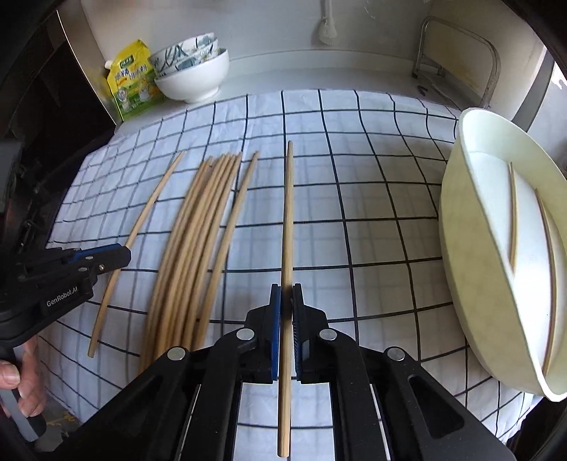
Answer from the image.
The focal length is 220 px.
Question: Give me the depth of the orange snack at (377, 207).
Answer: no orange snack in this image

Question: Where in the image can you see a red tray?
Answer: red tray not found

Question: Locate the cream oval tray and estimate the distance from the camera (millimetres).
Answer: (460, 248), 104 mm

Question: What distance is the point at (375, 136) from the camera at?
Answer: about 215 mm

